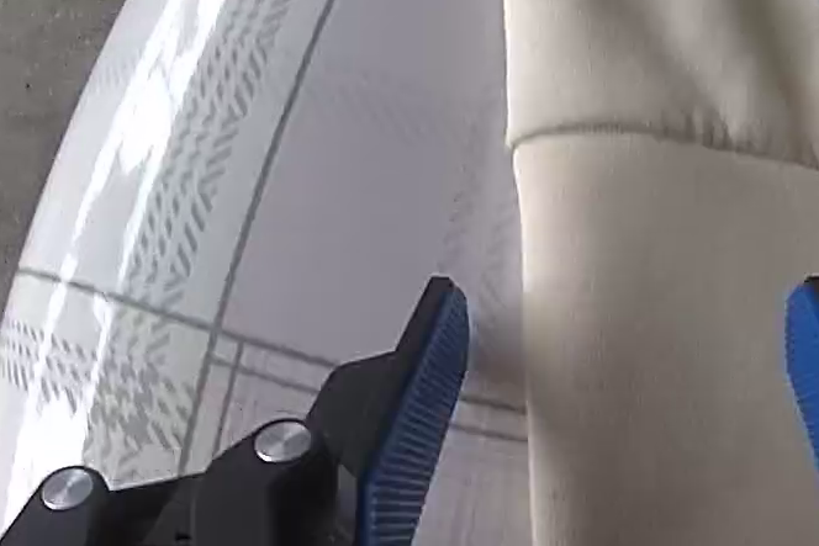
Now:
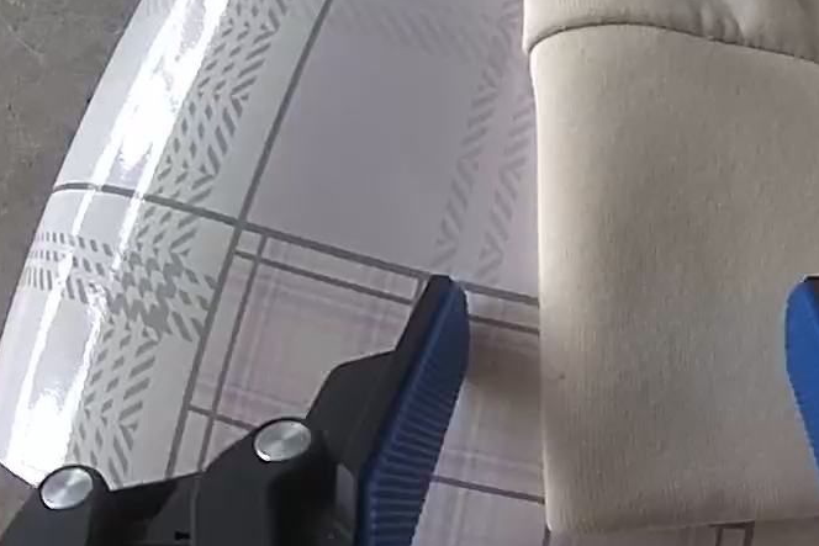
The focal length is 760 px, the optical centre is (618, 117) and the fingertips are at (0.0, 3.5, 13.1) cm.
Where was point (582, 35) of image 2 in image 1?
[572, 141]
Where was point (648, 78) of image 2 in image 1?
[638, 189]
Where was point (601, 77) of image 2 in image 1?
[590, 188]
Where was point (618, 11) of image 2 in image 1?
[609, 115]
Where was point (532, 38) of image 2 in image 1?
[516, 138]
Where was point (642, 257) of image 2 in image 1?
[629, 374]
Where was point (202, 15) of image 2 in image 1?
[165, 92]
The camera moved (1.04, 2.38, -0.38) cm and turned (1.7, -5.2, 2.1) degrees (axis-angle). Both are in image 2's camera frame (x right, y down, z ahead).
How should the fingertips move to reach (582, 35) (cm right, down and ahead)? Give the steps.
In image 1: (572, 141)
Lens distortion: small
Corrected for the turn = (572, 141) rotated by (-1.7, 5.2, -2.1) degrees = (642, 164)
Shift in y = 164 - 35 = 129 px
Pixels from centre = 164 - 117 = 47 px
Depth = (focal length * move down - pixels from centre * move ahead) / shift = (760 * 2.38 - 47 * (-0.38)) / 129 = (1808.8 - (-17.86)) / 129 = 1826.66 / 129 = 14.2 cm
Right of the camera = (x - centre x) * depth / focal length = (582 - 618) * 14.2 / 760 = -0.7 cm
Down from the camera = (y - centre y) * depth / focal length = (35 - 117) * 14.2 / 760 = -1.5 cm
Offset = (right, down, depth) - fingertips = (-0.7, -1.5, 14.2) - (0.0, 3.5, 13.1) = (-0.7, -5.0, 1.1) cm
Between the fingers? no
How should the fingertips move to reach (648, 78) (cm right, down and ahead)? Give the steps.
In image 1: (638, 189)
Lens distortion: small
Corrected for the turn = (638, 189) rotated by (-1.7, 5.2, -2.1) degrees = (711, 210)
Shift in y = 210 - 78 = 132 px
Pixels from centre = 210 - 117 = 93 px
Depth = (focal length * move down - pixels from centre * move ahead) / shift = (760 * 2.38 - 93 * (-0.38)) / 132 = (1808.8 - (-35.34)) / 132 = 1844.14 / 132 = 14.0 cm
Right of the camera = (x - centre x) * depth / focal length = (648 - 618) * 14.0 / 760 = 0.6 cm
Down from the camera = (y - centre y) * depth / focal length = (78 - 117) * 14.0 / 760 = -0.7 cm
Offset = (right, down, depth) - fingertips = (0.6, -0.7, 14.0) - (0.0, 3.5, 13.1) = (0.6, -4.2, 0.9) cm
Between the fingers? no
